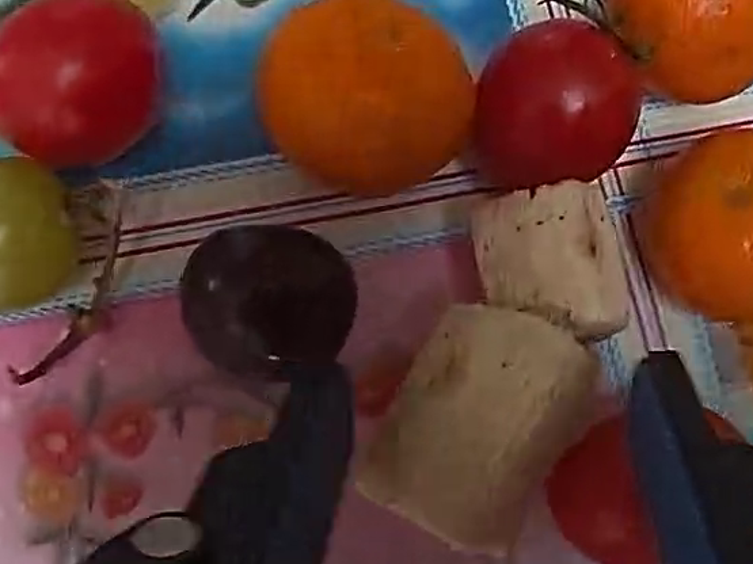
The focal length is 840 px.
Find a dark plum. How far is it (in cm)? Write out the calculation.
Position in the image: (269, 297)
Opposite edges: (183, 321), (356, 285)
Span in pixels = sqrt((356 - 183)**2 + (321 - 285)**2) = 177 px
Physical span ~ 2.7 cm
Depth = focal length * physical span / span in pixels = 840 * 2.7 / 177 = 12.8 cm
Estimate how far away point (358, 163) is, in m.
0.13
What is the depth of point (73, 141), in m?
0.12
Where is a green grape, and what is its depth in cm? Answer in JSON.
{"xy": [2, 233], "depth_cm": 11.2}
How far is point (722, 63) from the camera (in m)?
0.15
